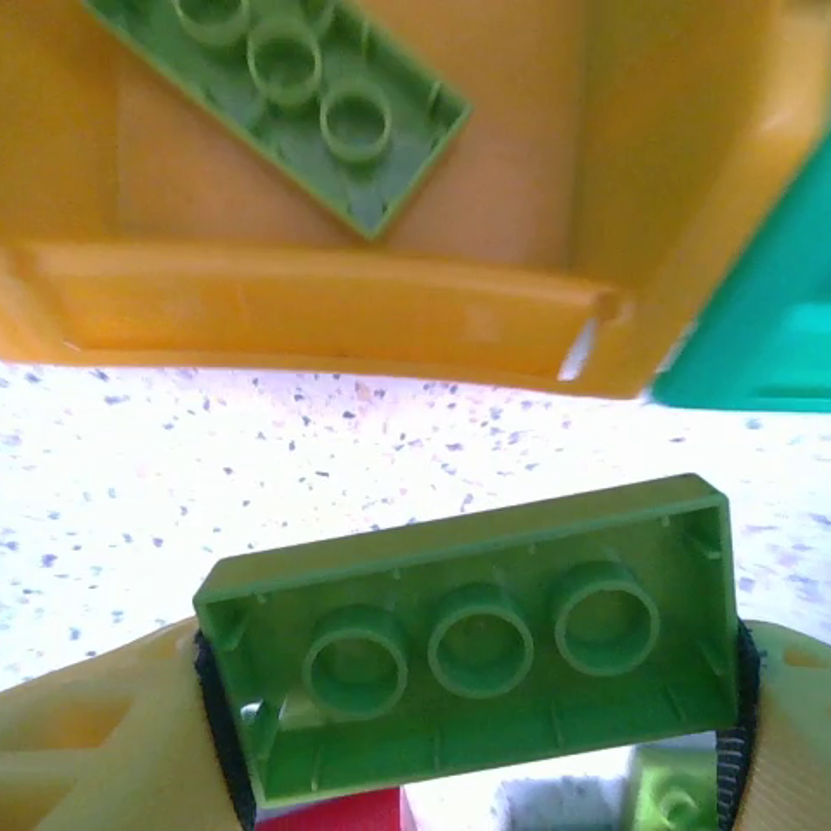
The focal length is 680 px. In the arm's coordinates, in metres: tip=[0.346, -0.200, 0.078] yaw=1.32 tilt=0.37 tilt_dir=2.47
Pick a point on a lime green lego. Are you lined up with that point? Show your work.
Lime green lego: at (558, 627)
Spot straight below the gripper: (485, 662)
Offset right in the picture: about 0.006 m
Offset up in the picture: about 0.011 m
Picture right, in the arm's axes = (cos(yaw), sin(yaw)) = (cos(1.32), sin(1.32)) = (0.248, 0.969)
Picture up, in the arm's axes = (-sin(yaw), cos(yaw)) = (-0.969, 0.248)
Move = offset right * picture right + offset up * picture up = 0.006 * (0.248, 0.969) + 0.011 * (-0.969, 0.248) = (-0.009, 0.009) m
New position = tip + move = (0.346, -0.200) + (-0.009, 0.009) = (0.337, -0.191) m
Length of the move = sqrt((-0.009)^2 + 0.009^2) = 0.013 m
Lined up (within 0.02 m)? 0.013 < 0.02, so yes
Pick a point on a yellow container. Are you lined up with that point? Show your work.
Yellow container: at (632, 154)
Spot straight below the gripper: (485, 662)
Offset right in the picture: about 0.032 m
Offset up in the picture: about 0.075 m
Picture right, in the arm's axes = (cos(yaw), sin(yaw)) = (cos(1.32), sin(1.32)) = (0.248, 0.969)
Picture up, in the arm's axes = (-sin(yaw), cos(yaw)) = (-0.969, 0.248)
Move = offset right * picture right + offset up * picture up = 0.032 * (0.248, 0.969) + 0.075 * (-0.969, 0.248) = (-0.065, 0.050) m
New position = tip + move = (0.346, -0.200) + (-0.065, 0.050) = (0.281, -0.150) m
Length of the move = sqrt((-0.065)^2 + 0.050^2) = 0.082 m
Lined up (within 0.02 m)? 0.082 >= 0.02, so no
